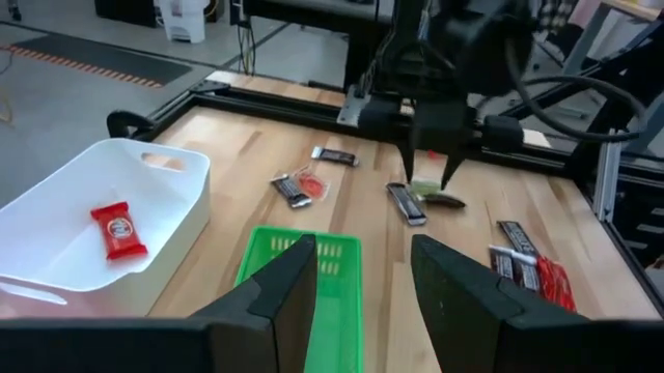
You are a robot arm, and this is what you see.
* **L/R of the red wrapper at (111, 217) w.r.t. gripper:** left
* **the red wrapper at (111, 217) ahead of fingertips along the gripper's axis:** 10.1in
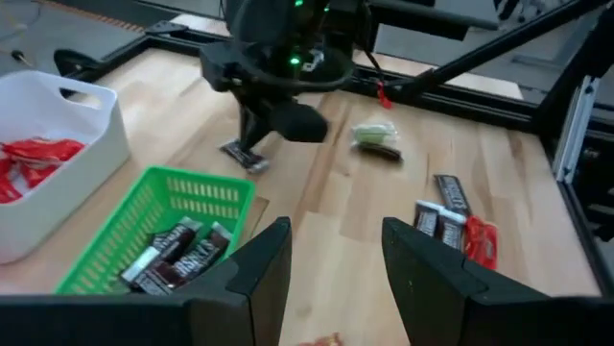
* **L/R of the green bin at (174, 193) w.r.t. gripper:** left
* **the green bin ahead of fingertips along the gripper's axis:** 8.0in
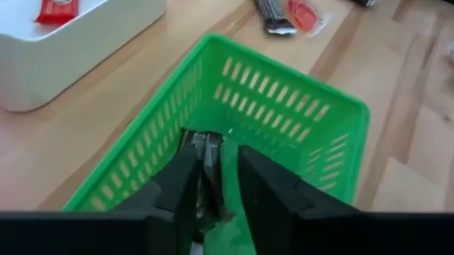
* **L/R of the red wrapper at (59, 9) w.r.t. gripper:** left
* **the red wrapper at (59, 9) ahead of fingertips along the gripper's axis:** 6.1in
